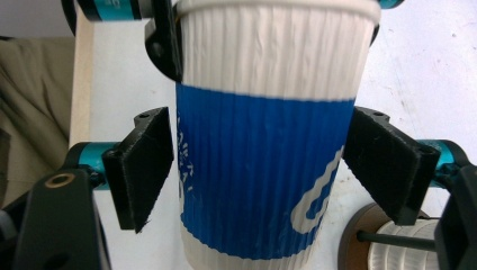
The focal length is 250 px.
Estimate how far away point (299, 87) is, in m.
0.056
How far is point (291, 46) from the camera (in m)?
0.052
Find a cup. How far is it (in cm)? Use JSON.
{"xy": [264, 169], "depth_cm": 6.3}
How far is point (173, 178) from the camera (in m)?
0.181
